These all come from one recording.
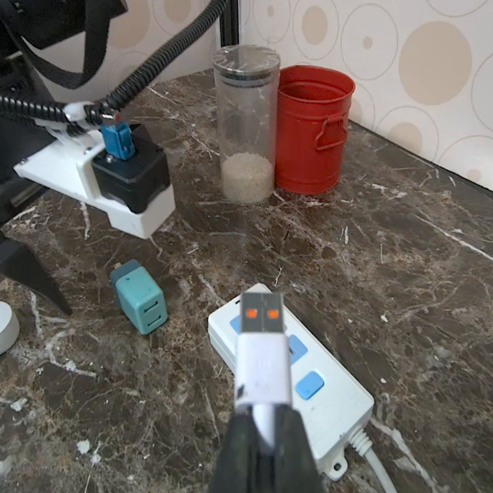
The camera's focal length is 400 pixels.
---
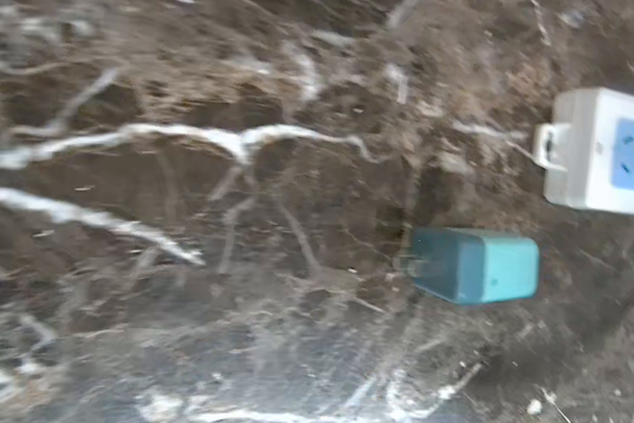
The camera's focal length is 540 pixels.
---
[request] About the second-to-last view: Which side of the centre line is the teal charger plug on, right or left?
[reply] left
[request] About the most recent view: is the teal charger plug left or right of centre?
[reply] right
